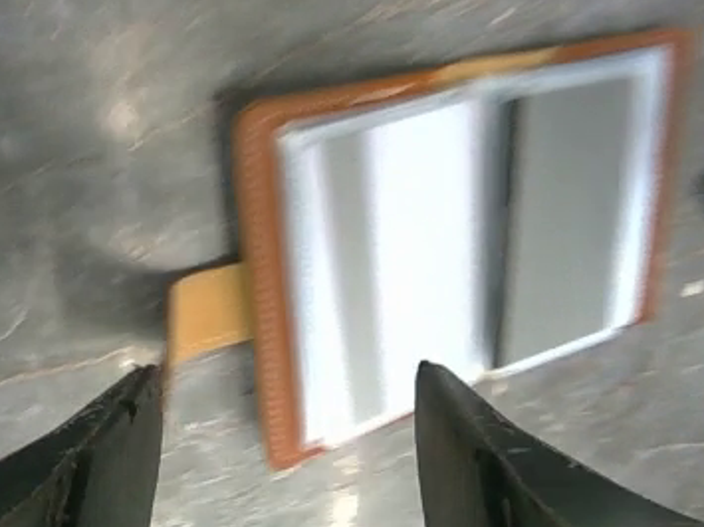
> Find the depth of the spot at (x=546, y=12). Report lengths in centimeters.
Around 22.6 centimetres.
> Find the depth of the spot at (x=0, y=325). Report lengths in centimeters.
Around 17.2 centimetres.
> Find the depth of the spot at (x=631, y=288). Report lengths in centimeters.
Around 27.4 centimetres.
> Find the depth of the spot at (x=467, y=181). Report lengths in centimeters.
Around 21.8 centimetres.
> Find the depth of the spot at (x=496, y=274). Report lengths in centimeters.
Around 23.7 centimetres.
> Find the depth of the spot at (x=647, y=90). Report lengths in centimeters.
Around 24.7 centimetres.
